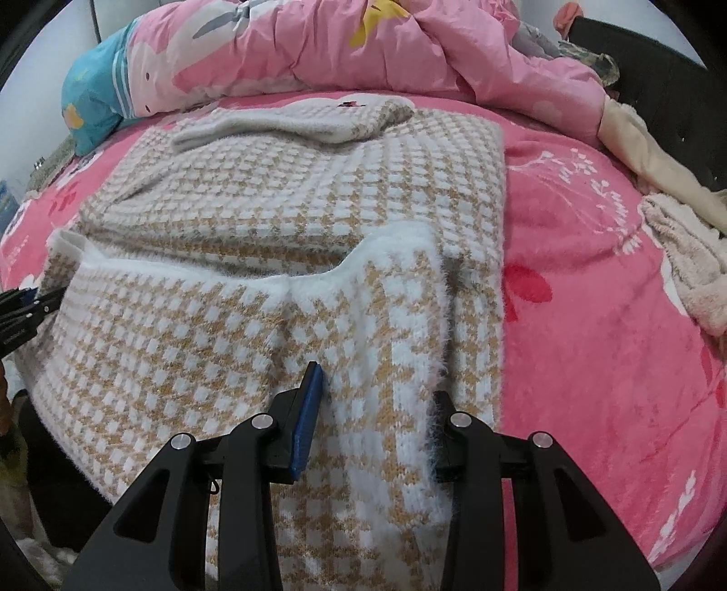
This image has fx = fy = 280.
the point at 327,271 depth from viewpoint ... 0.138 meters
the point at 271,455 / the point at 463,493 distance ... 0.050 meters
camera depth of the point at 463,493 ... 0.050 meters
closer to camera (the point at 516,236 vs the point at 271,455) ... The point at 271,455
